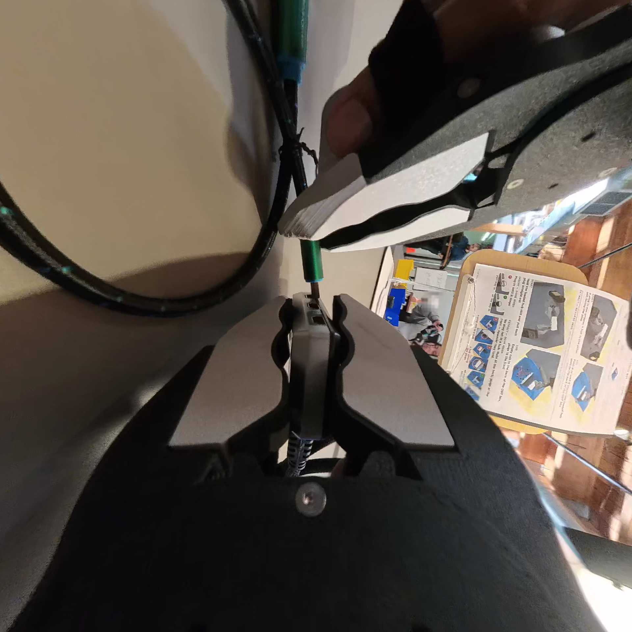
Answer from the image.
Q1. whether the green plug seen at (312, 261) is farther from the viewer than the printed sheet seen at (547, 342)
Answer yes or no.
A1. no

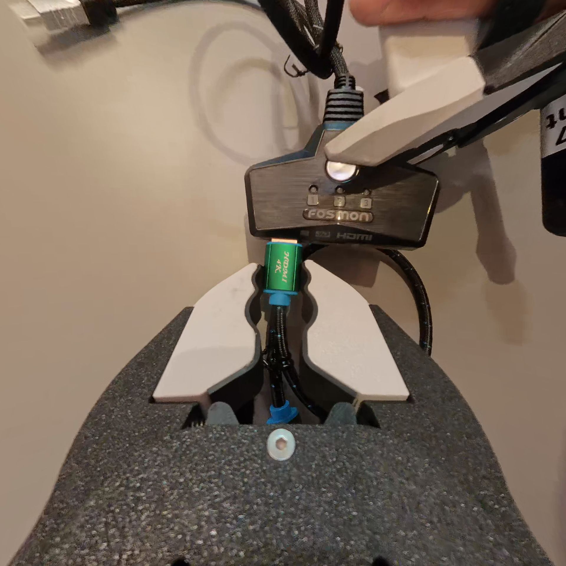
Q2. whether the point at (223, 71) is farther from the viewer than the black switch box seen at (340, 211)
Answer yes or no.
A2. yes

